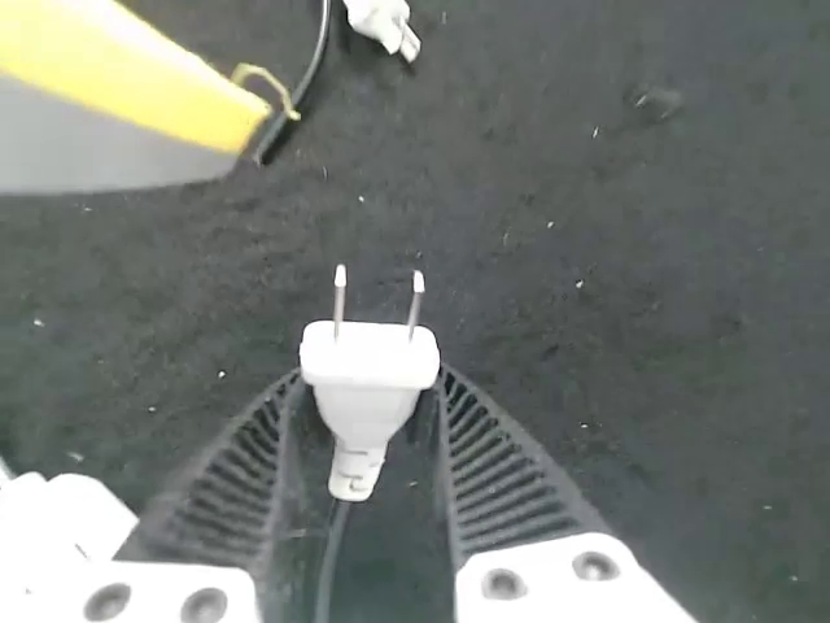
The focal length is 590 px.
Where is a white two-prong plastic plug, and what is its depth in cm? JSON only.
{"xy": [370, 354], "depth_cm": 10.8}
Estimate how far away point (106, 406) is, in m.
0.15
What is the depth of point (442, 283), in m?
0.18
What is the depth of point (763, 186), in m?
0.21
